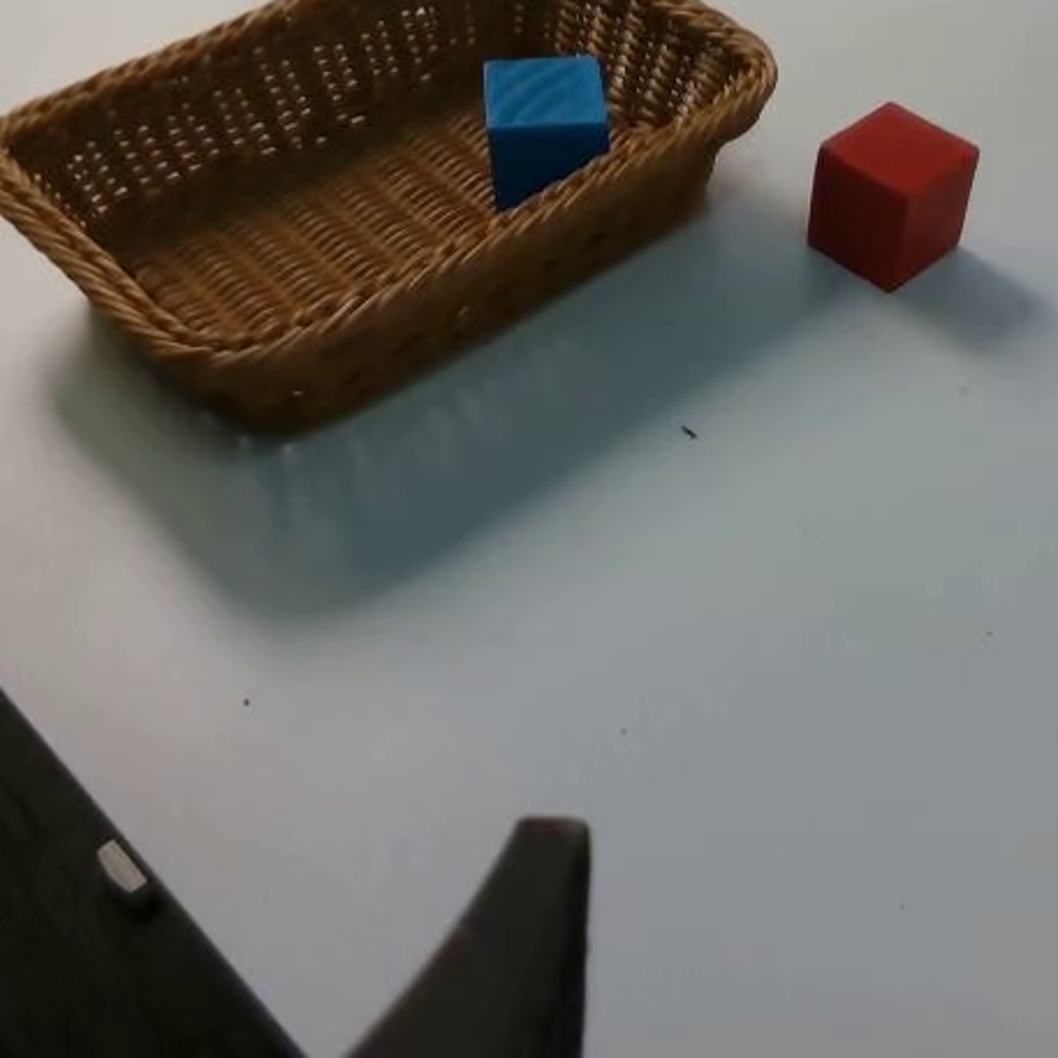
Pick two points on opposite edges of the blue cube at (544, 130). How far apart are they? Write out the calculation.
Physical span: about 4.8 cm
Edge pixels: (490, 136), (607, 124)
Apparent span = sqrt((607 - 490)^2 + (136 - 124)^2) = 118 px
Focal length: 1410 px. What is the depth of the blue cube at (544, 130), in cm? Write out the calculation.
Depth = focal length * physical span / apparent span = 1410 * 4.8 / 118 = 57.4 cm
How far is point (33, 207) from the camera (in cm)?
52.9
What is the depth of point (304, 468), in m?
0.534
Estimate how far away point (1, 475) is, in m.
0.528
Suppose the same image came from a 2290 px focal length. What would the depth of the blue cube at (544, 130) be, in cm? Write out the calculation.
Depth = focal length * physical span / apparent span = 2290 * 4.8 / 118 = 93.2 cm
